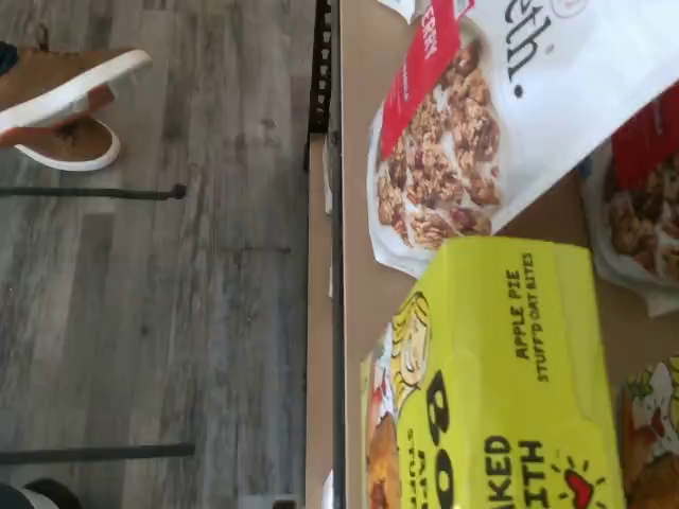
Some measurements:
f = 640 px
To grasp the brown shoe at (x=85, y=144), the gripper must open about 76mm.
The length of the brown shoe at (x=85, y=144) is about 147mm.
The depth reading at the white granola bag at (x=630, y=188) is 340mm.
